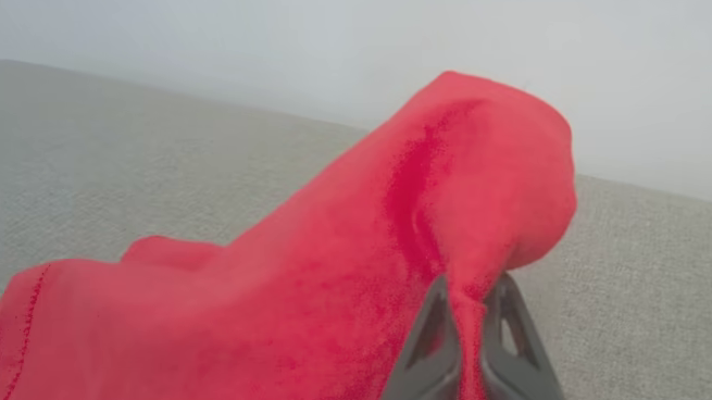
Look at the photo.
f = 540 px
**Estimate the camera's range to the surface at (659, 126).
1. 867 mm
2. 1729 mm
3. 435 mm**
3

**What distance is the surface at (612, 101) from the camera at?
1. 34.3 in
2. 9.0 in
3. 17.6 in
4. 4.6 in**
3

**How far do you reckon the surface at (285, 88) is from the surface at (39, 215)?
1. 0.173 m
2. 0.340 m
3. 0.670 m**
2

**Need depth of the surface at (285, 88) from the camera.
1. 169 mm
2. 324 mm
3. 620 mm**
3

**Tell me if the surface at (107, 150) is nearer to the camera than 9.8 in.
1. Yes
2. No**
2

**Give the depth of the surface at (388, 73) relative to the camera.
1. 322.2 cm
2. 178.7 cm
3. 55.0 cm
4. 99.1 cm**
3

